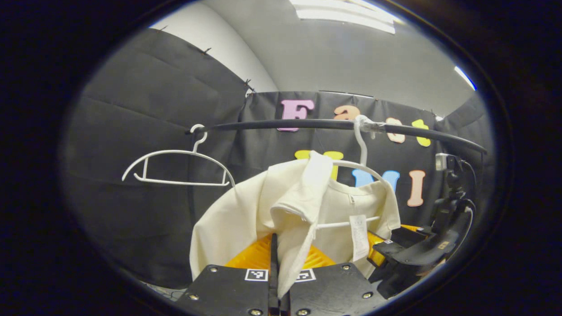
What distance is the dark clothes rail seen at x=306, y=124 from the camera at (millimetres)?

around 260 millimetres

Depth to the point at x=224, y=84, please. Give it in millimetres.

around 1053 millimetres

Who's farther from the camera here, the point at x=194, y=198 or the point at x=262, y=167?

the point at x=262, y=167

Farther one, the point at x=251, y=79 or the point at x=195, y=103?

the point at x=251, y=79

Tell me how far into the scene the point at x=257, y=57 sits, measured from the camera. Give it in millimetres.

around 1724 millimetres

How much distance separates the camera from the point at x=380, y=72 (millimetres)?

around 1448 millimetres

